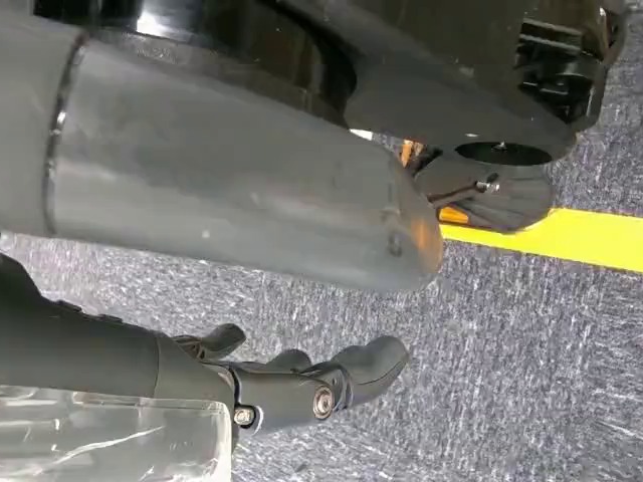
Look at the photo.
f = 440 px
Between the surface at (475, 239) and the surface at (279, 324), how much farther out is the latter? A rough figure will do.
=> 18 cm.
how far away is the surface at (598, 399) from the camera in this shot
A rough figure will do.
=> 57 cm.
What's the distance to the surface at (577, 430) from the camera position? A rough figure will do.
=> 58 cm.
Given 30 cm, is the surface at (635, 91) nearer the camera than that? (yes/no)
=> No.
